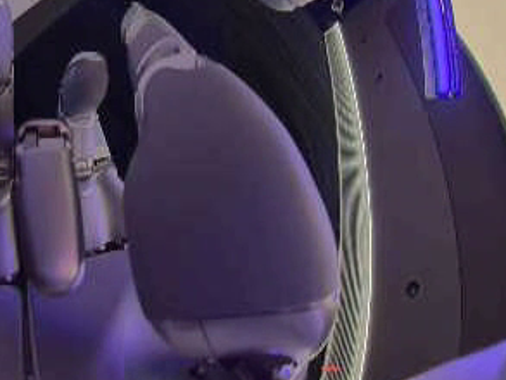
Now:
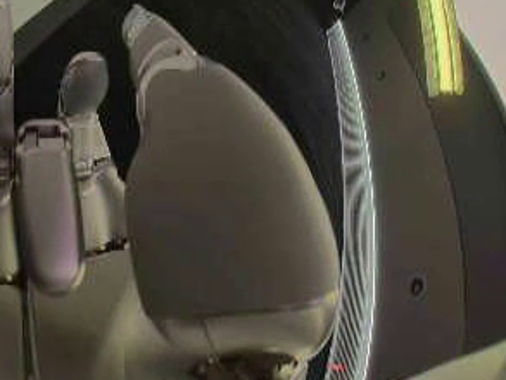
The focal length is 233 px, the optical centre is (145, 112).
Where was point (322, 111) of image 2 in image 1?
[319, 112]
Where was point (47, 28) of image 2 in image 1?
[43, 22]
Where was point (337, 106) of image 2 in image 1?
[334, 106]
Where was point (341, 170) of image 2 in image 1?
[337, 171]
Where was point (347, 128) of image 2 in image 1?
[344, 129]
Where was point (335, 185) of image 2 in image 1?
[332, 186]
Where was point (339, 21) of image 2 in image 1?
[337, 23]
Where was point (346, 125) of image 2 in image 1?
[343, 125]
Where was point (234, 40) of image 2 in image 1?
[231, 40]
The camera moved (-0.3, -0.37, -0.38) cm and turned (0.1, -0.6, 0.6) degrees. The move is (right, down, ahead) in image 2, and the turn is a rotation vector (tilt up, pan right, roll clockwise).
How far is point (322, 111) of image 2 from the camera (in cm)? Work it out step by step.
Same point in image 1: (319, 112)
Lens distortion: too large to triangulate
Depth by eye ≈ 145.8 cm
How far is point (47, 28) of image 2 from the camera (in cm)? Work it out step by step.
Same point in image 1: (43, 22)
Lens distortion: too large to triangulate
Depth by eye ≈ 32.5 cm
